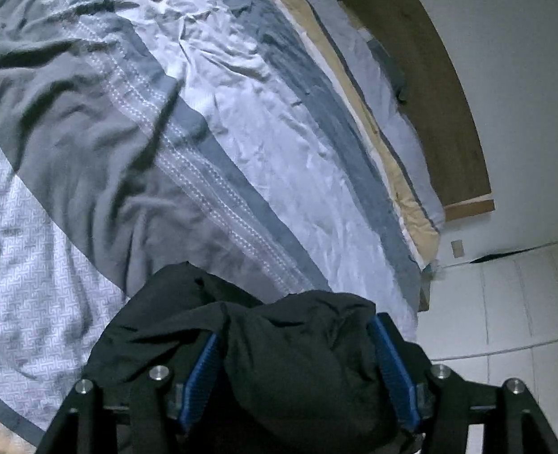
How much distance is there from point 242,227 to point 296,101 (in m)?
0.396

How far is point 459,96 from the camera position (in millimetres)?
1124

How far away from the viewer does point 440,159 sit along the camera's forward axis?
1.377 metres

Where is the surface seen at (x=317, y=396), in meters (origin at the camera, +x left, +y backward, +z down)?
(-0.016, -0.104, 0.074)

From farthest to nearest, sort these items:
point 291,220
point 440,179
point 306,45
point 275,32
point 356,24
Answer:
point 440,179
point 356,24
point 306,45
point 275,32
point 291,220

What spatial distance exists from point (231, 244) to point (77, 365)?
26.1cm

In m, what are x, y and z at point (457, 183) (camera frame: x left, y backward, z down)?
(-1.079, -1.416, -0.283)

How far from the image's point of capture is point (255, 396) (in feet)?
0.345

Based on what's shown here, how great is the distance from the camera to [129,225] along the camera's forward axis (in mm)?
278

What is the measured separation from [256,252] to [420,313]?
1799 mm

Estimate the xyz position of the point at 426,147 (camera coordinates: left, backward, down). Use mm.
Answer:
(-827, -1374, -470)

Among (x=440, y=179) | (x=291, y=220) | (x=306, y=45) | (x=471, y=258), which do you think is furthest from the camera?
(x=471, y=258)

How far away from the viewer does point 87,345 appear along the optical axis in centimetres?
20.4

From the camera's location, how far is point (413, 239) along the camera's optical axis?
1259 millimetres

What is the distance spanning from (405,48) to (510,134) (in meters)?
0.787

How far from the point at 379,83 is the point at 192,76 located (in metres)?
0.989

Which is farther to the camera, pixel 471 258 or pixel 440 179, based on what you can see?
pixel 471 258

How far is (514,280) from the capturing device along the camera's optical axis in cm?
137.9

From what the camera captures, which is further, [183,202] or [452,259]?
[452,259]

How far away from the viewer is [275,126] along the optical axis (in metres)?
0.546

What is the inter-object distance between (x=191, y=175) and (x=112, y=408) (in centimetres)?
33.7

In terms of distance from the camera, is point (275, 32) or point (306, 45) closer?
point (275, 32)

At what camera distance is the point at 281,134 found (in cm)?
55.3
